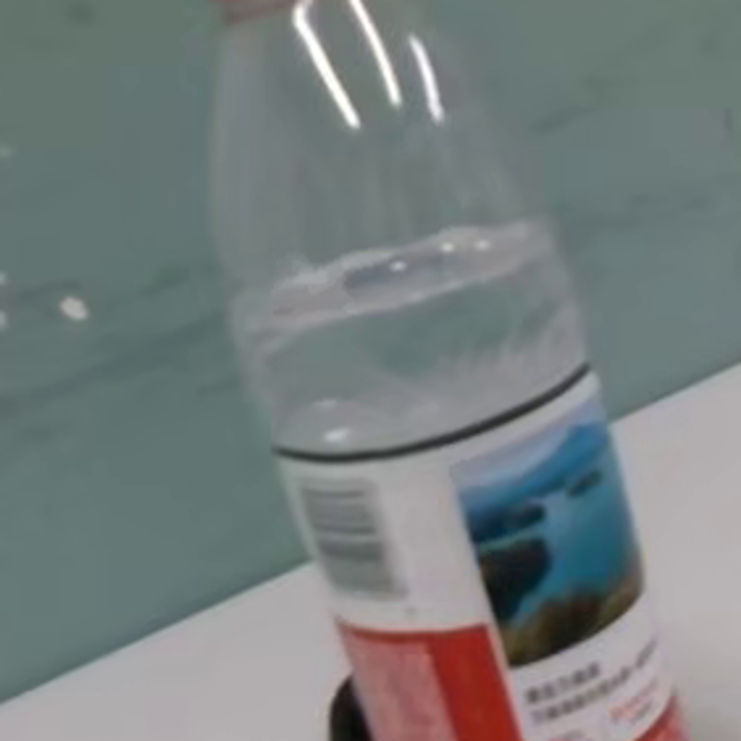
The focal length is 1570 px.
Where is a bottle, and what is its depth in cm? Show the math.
Pixel: (403, 298)
Endpoints: (286, 481), (593, 379)
Apparent size = √((593 - 286)² + (481 - 379)²) = 324 px
Actual size ≈ 6.1 cm
Depth = focal length × actual size / apparent size = 1570 × 6.1 / 324 = 29.6 cm
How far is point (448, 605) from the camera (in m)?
0.293
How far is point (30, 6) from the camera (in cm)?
53.2
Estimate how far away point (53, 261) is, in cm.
55.5
